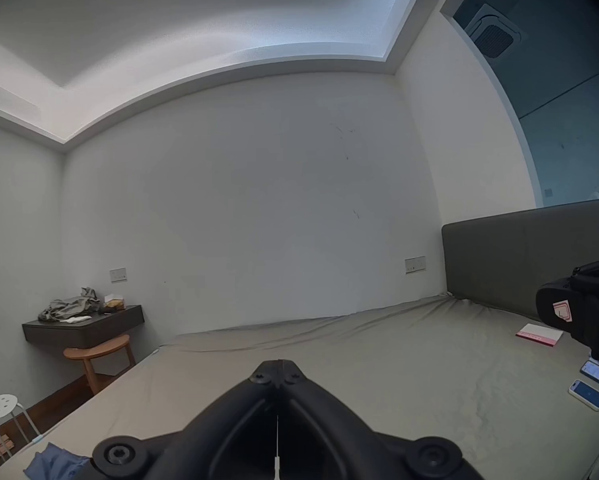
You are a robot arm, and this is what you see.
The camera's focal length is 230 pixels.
Let me know whether the spot at [351, 81] is farther from the camera than 0.6 m. True or false?

true

Could you estimate how far the spot at [333, 196] is from the camera? Use a full sentence.

Looking through the camera, the spot at [333, 196] is about 1.48 m away.

Report the depth value at the spot at [422, 412]. Use a full sentence.

The distance from the camera to the spot at [422, 412] is 0.43 m.

Which one is closer up, the spot at [381, 333] or the spot at [451, 174]? Use a full sentence.

Comparing the spot at [381, 333] with the spot at [451, 174], the nearer to the camera is the spot at [381, 333].

